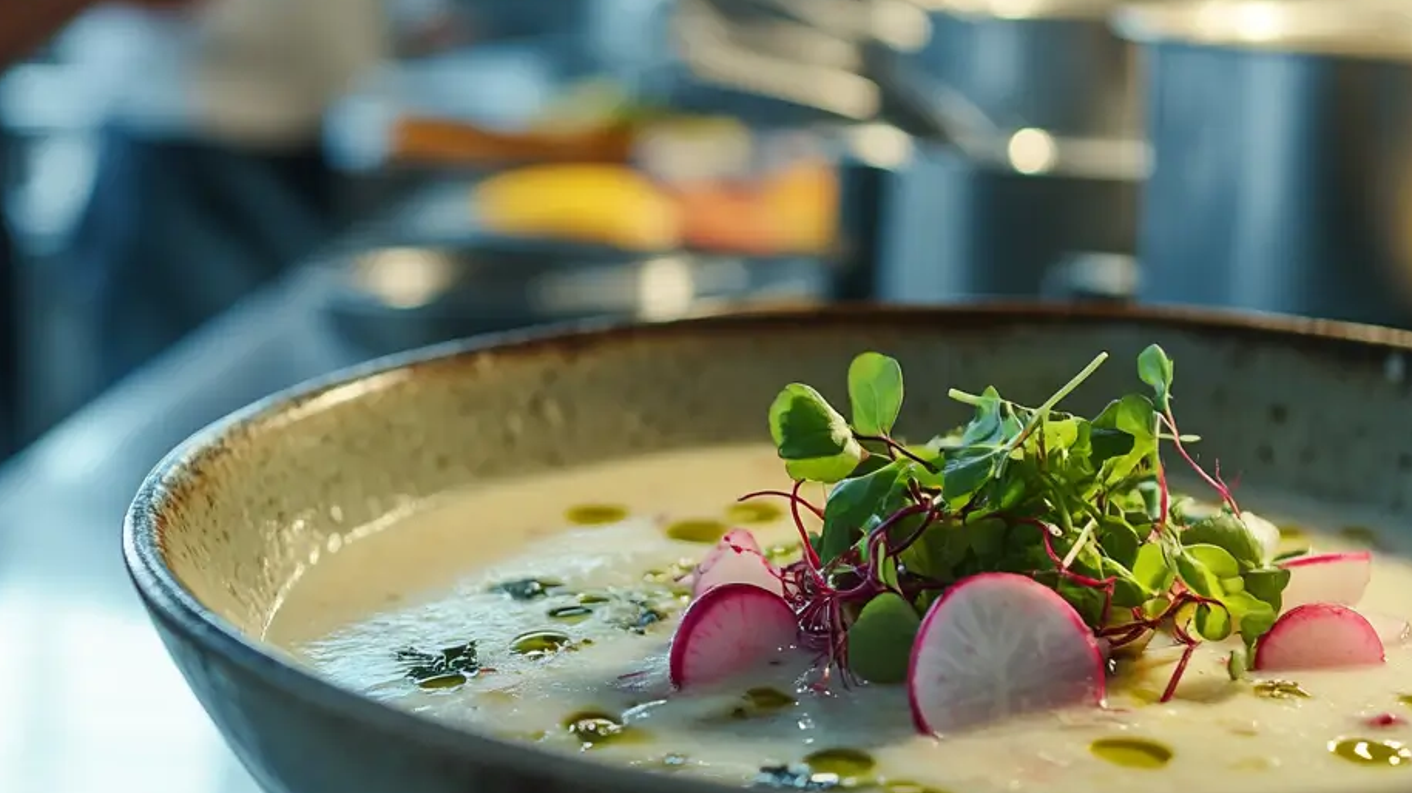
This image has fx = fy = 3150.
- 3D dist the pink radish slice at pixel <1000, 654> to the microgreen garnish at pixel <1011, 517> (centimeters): 2.0
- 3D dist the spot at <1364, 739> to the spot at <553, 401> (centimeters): 13.5
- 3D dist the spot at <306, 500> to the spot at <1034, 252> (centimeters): 20.4
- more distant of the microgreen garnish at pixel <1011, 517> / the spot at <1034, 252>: spot at <1034, 252>
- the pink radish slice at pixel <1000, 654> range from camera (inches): 16.0
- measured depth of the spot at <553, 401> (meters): 0.477
